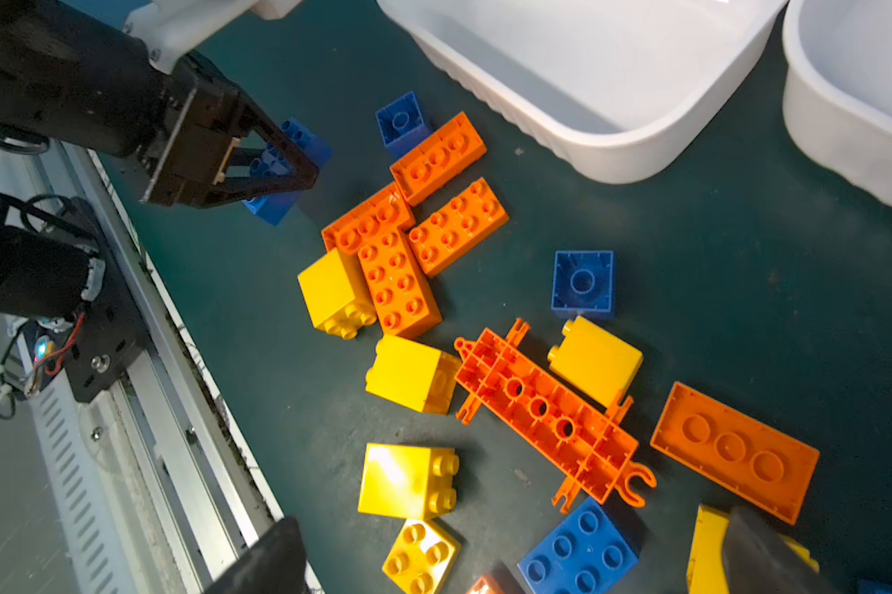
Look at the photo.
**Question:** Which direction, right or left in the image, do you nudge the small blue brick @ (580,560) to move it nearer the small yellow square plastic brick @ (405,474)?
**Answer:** left

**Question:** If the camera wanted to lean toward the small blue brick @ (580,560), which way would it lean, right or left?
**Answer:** right

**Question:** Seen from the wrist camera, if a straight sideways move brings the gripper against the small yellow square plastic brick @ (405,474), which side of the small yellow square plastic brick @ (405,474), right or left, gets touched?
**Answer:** right

